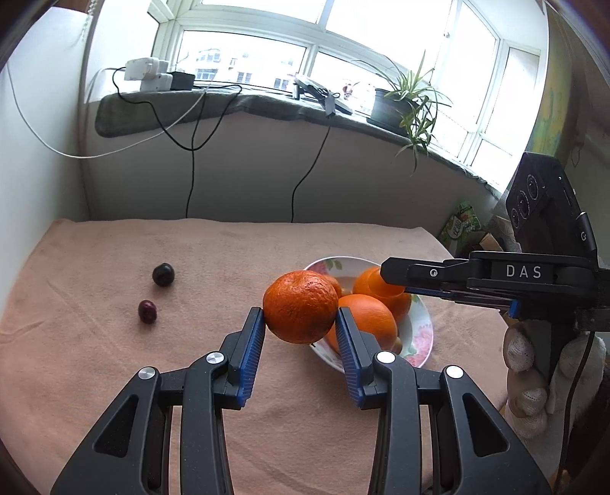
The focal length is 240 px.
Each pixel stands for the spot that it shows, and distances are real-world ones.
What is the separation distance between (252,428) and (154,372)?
13.5 centimetres

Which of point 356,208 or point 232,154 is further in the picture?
point 356,208

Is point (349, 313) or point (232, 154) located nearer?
point (349, 313)

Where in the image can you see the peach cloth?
(114,381)

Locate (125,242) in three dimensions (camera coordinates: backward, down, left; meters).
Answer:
(-0.268, -0.016, 0.252)

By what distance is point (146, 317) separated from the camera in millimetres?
194

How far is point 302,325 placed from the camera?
107 millimetres

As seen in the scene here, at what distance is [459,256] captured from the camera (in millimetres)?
807

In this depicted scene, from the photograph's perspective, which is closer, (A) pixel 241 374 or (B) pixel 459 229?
(A) pixel 241 374

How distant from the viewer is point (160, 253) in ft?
0.899

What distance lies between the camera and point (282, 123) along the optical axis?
1.373 feet

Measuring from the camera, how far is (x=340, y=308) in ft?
0.386

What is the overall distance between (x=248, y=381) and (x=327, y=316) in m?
0.051

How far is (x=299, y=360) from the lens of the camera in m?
0.218

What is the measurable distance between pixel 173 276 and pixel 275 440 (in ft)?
0.668

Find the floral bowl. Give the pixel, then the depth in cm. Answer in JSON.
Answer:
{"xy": [423, 335], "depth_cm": 24.3}

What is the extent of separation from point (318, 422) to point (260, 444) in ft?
0.183

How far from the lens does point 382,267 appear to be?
15.5 centimetres

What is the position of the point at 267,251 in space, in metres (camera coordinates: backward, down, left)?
(-0.336, -0.002, 0.047)
